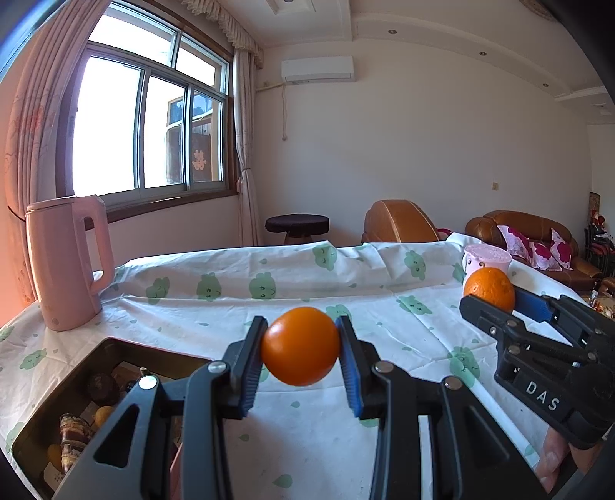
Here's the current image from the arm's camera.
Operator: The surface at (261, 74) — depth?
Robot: 2.1 m.
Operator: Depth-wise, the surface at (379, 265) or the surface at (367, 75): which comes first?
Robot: the surface at (379, 265)
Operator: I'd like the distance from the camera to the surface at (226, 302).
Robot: I'd estimate 0.4 m.
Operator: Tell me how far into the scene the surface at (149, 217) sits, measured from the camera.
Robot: It's roughly 1.2 m from the lens.
